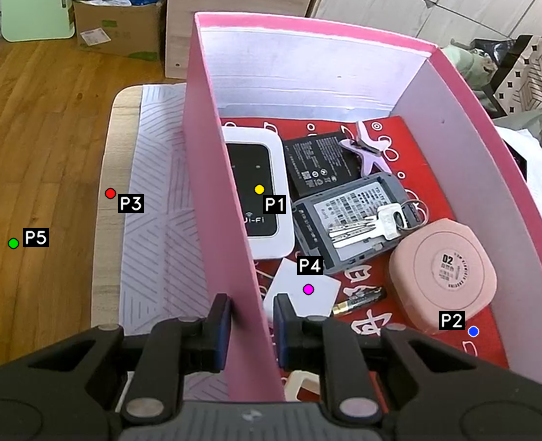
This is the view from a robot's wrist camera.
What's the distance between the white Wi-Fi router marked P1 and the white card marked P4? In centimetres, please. 7.7
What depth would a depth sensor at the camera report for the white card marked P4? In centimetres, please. 21.9
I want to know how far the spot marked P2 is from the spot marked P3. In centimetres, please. 28.7
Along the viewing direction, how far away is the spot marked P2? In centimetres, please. 23.2
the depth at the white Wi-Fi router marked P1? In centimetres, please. 25.0
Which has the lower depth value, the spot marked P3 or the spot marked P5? spot marked P3
